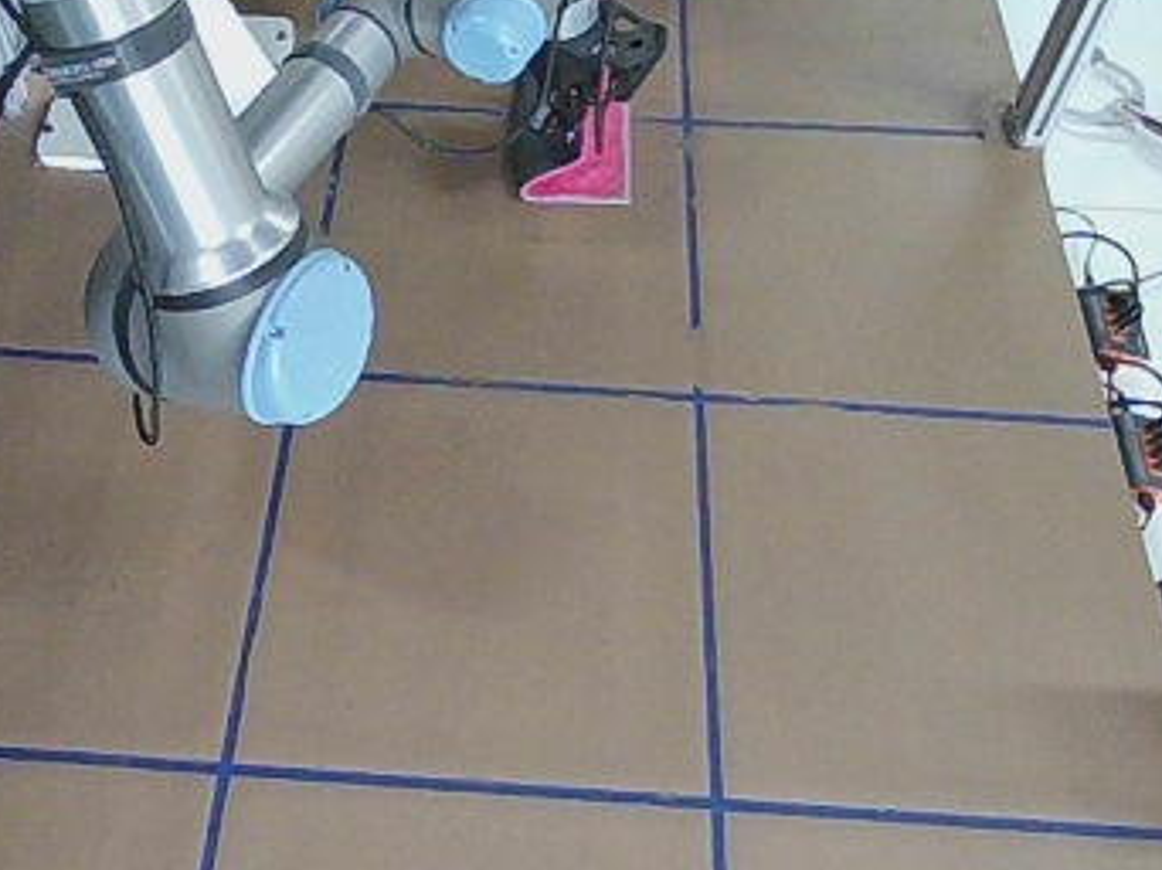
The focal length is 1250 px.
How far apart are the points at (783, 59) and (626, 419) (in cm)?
58.3
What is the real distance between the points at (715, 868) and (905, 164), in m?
0.84
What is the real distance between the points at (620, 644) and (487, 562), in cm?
13.9
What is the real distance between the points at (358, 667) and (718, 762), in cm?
31.0
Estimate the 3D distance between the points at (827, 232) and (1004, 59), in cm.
38.9
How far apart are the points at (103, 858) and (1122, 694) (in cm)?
84.7
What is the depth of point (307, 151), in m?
1.01
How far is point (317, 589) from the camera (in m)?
1.11
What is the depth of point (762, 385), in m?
1.24
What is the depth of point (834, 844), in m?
0.98
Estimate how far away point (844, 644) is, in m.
1.08
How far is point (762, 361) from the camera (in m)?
1.26
